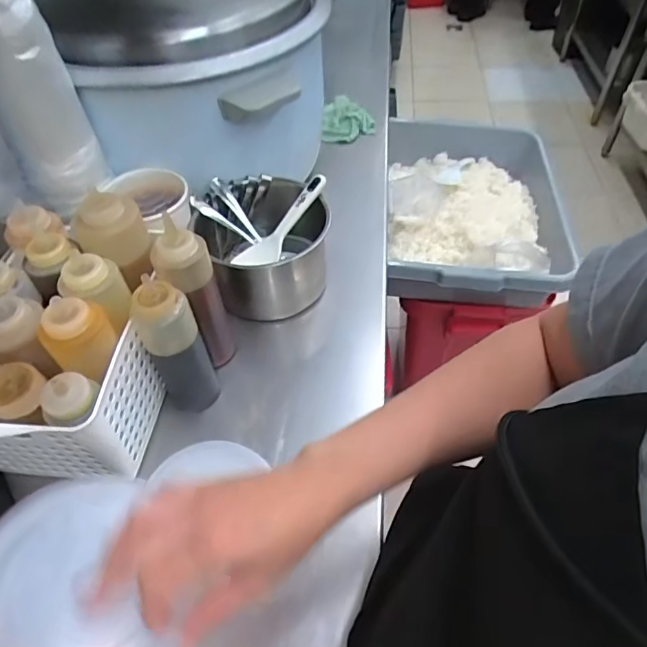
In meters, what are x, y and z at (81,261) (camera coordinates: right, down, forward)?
(-0.229, -0.058, 0.472)

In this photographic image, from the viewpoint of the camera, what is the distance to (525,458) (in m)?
0.217

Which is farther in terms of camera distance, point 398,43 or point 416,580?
point 398,43

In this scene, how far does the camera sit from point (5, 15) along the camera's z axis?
45.5 centimetres

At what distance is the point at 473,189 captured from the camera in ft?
3.856

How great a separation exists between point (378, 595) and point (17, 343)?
369 millimetres

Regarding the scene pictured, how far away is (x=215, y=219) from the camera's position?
664mm

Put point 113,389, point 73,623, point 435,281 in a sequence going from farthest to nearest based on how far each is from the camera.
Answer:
point 435,281 > point 113,389 > point 73,623

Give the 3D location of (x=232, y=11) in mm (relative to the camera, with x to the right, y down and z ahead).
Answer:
(-184, -629, 1003)

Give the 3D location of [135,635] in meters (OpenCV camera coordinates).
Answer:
(-0.107, 0.178, 0.284)

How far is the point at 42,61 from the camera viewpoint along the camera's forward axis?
49.5cm

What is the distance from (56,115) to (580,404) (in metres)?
0.570

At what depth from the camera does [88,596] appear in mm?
292

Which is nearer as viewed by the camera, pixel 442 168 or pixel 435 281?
pixel 435 281

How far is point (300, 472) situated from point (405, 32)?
2602mm

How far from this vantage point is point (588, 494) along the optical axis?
7.41 inches

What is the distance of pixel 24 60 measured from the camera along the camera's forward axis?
482 millimetres

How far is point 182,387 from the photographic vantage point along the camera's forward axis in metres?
0.564

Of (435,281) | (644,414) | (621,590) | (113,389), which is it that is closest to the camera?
(621,590)

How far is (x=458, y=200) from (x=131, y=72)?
0.765 meters

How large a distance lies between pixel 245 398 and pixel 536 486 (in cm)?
61.3

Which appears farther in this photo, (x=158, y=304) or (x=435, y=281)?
(x=435, y=281)

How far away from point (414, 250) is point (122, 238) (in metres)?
0.671
